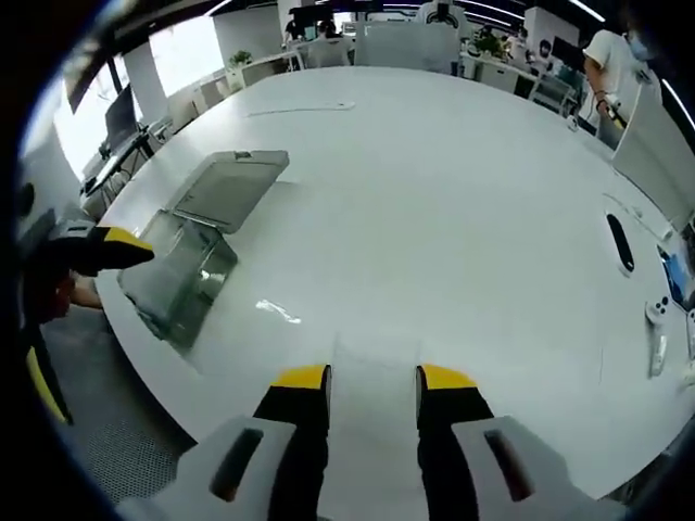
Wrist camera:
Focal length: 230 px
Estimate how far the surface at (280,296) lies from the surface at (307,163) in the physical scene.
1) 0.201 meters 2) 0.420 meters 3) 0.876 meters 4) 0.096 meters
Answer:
1
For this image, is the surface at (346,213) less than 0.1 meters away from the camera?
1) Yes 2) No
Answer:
2
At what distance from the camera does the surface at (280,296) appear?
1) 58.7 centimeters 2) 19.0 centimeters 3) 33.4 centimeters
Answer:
2
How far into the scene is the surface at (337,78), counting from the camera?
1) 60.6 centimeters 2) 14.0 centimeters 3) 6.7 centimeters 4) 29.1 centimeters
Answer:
1
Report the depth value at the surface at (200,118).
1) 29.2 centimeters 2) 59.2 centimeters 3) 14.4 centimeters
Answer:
2
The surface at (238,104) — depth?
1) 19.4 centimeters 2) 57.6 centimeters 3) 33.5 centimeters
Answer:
2
